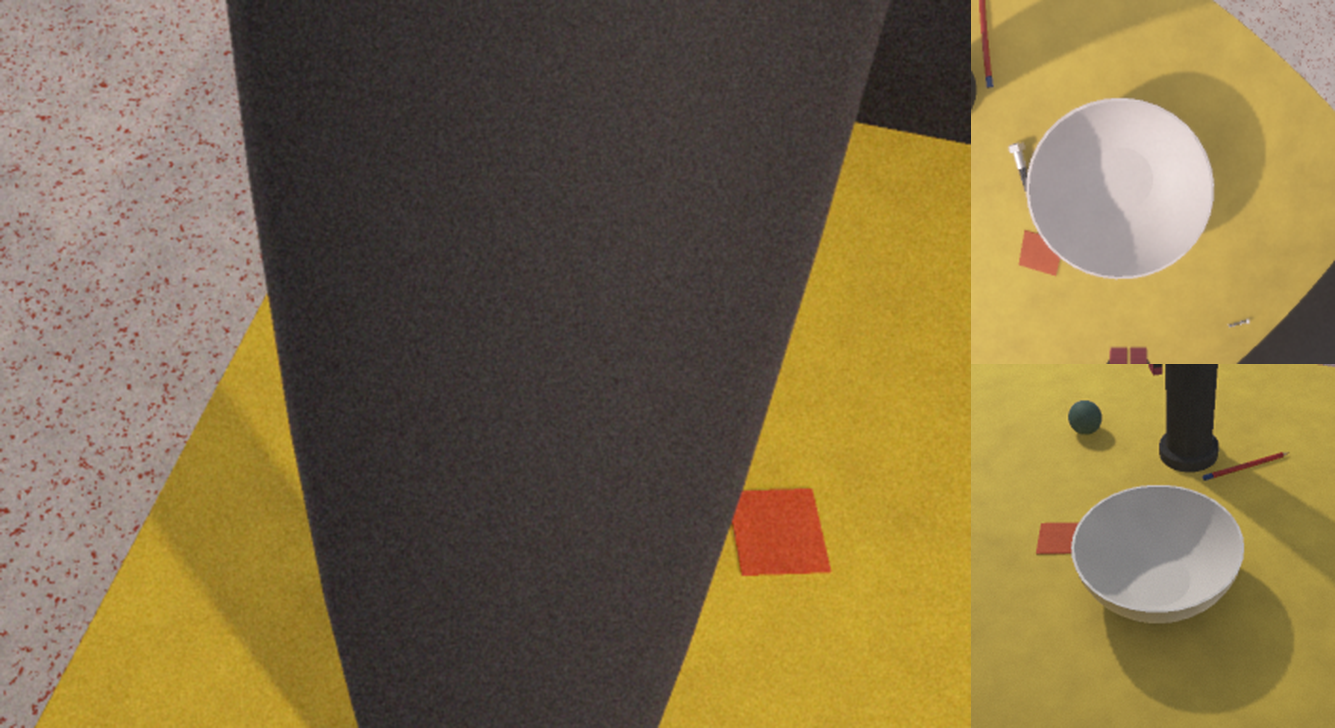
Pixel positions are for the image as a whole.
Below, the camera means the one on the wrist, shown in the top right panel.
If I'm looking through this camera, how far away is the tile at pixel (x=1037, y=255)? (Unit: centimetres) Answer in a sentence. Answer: The tile at pixel (x=1037, y=255) sits 41.7 cm from the camera.
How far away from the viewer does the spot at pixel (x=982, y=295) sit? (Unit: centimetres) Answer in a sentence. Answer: In camera coordinates, the spot at pixel (x=982, y=295) has a depth of 43.0 cm.
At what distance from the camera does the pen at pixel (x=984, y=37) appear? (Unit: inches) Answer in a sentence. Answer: The pen at pixel (x=984, y=37) lies at roughly 13.3 in from the camera.
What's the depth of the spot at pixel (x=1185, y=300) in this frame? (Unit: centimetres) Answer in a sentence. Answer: Measured from the camera, the spot at pixel (x=1185, y=300) is 45.4 cm away.
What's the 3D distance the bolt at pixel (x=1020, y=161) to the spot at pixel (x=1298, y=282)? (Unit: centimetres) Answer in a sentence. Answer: A string stretched from the bolt at pixel (x=1020, y=161) to the spot at pixel (x=1298, y=282) would measure 43.6 cm.
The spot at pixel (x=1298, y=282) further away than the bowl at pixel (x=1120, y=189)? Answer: Yes.
